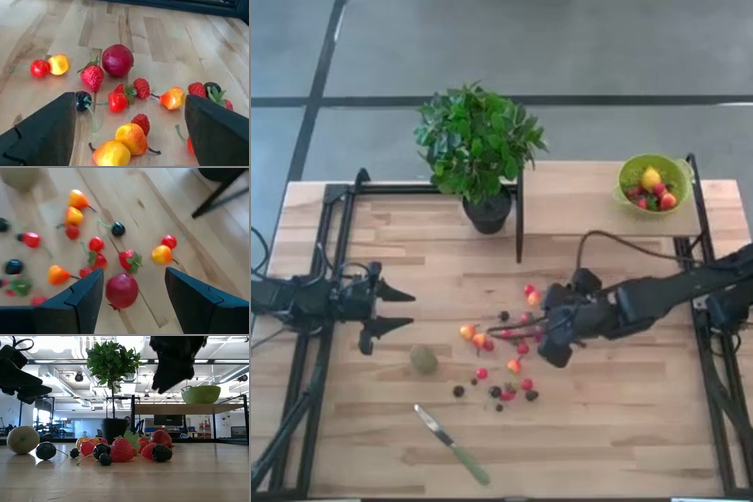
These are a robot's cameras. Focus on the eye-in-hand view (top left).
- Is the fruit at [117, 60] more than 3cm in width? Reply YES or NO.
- YES
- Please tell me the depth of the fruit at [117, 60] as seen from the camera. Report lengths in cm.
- 40.1cm
